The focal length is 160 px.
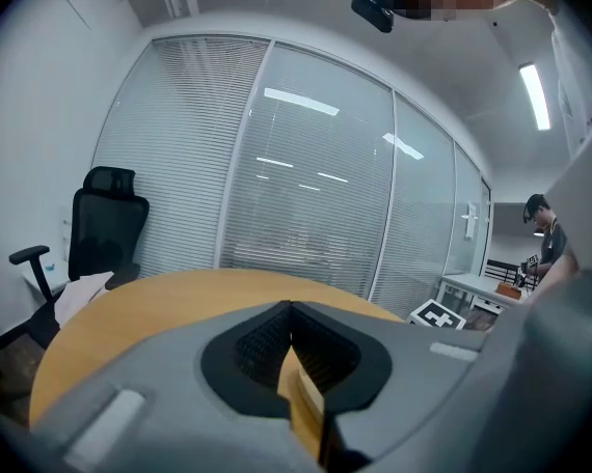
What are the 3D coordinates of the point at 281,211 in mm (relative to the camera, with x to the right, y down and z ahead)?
(-84, -152, 921)

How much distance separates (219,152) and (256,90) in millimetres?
488

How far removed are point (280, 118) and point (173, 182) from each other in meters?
0.763

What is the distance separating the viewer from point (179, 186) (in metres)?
0.755

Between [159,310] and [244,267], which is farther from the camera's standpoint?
[244,267]

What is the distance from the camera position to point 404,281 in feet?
4.158

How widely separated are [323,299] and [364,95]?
1.489 m

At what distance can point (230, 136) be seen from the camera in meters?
0.779

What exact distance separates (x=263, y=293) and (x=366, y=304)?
438 mm

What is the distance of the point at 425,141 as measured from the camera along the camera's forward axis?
45.10 inches

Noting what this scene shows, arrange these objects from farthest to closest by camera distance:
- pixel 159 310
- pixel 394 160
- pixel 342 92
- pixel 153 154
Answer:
1. pixel 394 160
2. pixel 342 92
3. pixel 153 154
4. pixel 159 310

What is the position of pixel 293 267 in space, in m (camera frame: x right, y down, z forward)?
(-0.016, 0.195, 0.989)

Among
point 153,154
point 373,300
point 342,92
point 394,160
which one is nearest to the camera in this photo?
point 153,154

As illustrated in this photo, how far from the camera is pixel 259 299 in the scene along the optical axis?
543 millimetres

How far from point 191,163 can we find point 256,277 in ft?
2.459

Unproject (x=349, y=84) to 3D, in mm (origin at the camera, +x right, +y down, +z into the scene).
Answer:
(439, -1197, 890)

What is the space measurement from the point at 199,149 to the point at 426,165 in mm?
1885

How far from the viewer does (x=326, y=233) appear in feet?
3.314

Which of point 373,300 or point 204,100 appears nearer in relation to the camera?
point 204,100

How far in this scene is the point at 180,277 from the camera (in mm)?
535

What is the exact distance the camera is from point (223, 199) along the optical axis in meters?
0.813

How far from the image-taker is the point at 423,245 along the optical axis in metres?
1.277
